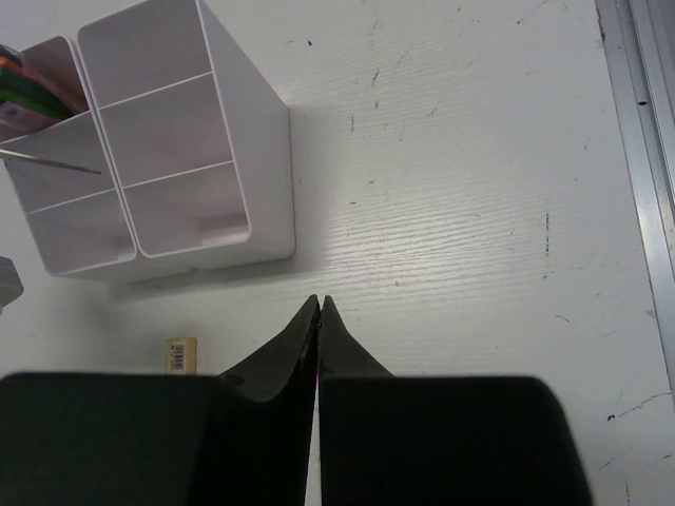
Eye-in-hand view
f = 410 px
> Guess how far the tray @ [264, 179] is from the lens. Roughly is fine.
~12 inches
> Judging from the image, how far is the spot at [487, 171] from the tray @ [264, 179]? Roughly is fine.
~6 inches
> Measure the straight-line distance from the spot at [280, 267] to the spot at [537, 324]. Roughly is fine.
~8 inches
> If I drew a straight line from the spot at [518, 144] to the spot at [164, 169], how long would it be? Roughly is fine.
~11 inches
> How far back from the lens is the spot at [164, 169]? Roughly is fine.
~13 inches
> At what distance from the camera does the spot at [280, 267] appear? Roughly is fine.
~13 inches
